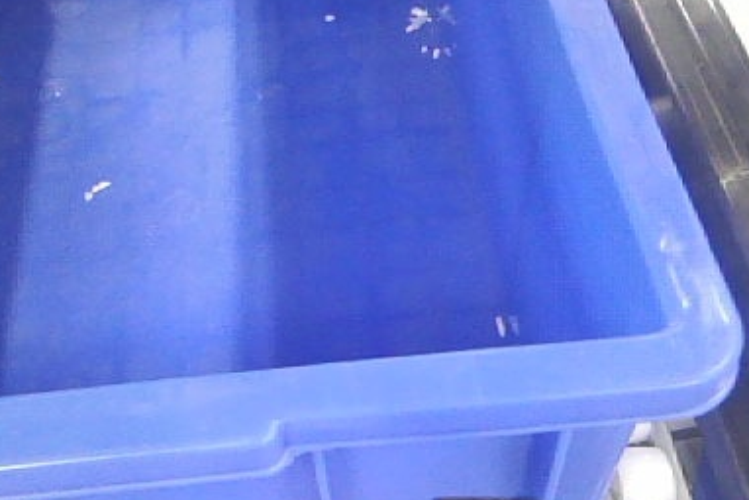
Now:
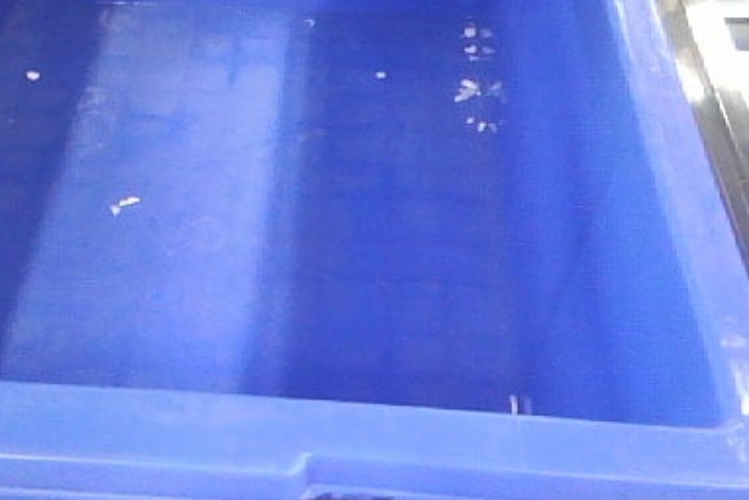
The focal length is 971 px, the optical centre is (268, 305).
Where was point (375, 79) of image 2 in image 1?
[325, 23]
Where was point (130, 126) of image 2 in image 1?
[92, 113]
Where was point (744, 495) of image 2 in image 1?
[693, 391]
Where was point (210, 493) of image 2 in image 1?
[195, 471]
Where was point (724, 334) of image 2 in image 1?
[661, 238]
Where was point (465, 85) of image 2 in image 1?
[415, 13]
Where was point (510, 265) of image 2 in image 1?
[482, 188]
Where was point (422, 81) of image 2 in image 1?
[372, 17]
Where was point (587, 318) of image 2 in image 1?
[549, 235]
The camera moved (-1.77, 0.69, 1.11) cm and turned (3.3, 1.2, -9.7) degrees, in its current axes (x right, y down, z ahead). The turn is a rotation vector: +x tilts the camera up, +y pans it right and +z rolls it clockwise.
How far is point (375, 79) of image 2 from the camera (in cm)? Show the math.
In image 1: (325, 23)
Lens distortion: small
Without the rotation = (325, 23) rotated by (-3.3, -1.2, 9.7) degrees = (345, 94)
Disparity in x = 345 - 375 = -30 px
Pixels from centre = 345 - 268 = 77 px
Depth = (focal length · move right - pixels from centre · move ahead) / disparity = (971 · (-1.77) - 77 · 1.11) / (-30) = (-1718.67 - 85.47) / (-30) = -1804.14 / (-30) = 60.1 cm
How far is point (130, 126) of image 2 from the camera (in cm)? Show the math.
In image 1: (92, 113)
Lens distortion: small
Without the rotation = (92, 113) rotated by (-3.3, -1.2, 9.7) degrees = (103, 141)
Disparity in x = 103 - 130 = -27 px
Pixels from centre = 103 - 268 = -165 px
Depth = (focal length · move right - pixels from centre · move ahead) / disparity = (971 · (-1.77) - (-165) · 1.11) / (-27) = (-1718.67 - (-183.15)) / (-27) = -1535.52 / (-27) = 56.9 cm
